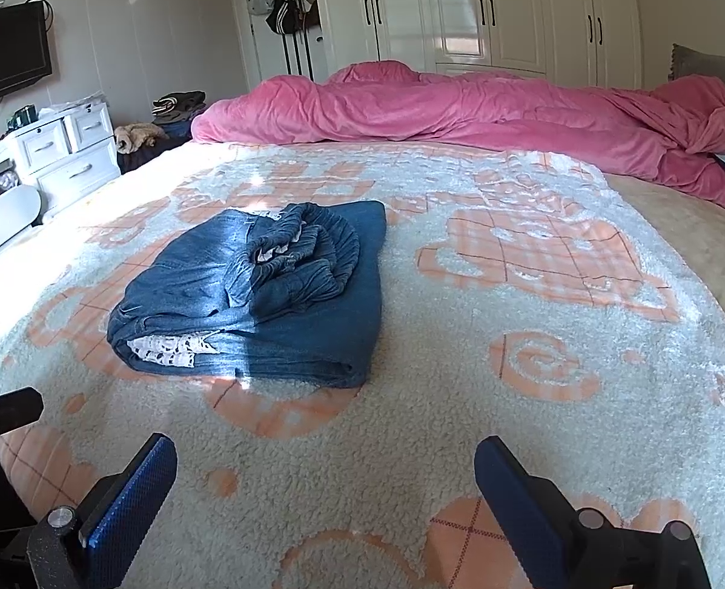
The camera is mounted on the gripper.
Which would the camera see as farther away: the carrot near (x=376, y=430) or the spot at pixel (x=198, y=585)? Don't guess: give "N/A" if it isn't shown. N/A
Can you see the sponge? Nope.
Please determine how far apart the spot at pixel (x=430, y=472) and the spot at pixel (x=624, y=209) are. Around 50.4 centimeters.
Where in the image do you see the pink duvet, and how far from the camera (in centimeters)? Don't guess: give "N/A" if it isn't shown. (x=450, y=108), 75.0 centimeters
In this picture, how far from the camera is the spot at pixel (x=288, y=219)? Around 27.2 centimeters.
